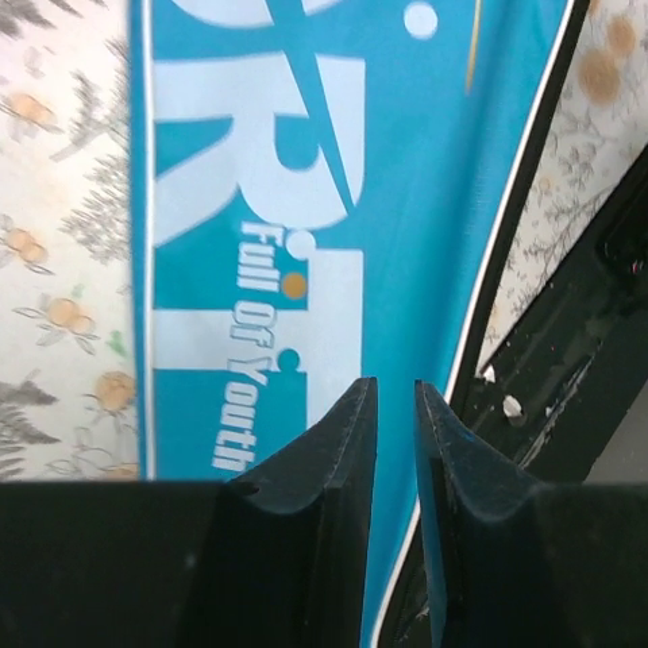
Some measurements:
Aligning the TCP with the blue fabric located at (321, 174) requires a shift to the left.
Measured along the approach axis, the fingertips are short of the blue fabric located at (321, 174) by 16.6 centimetres.
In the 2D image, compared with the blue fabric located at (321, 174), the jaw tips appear lower.
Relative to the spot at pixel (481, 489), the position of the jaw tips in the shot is higher.
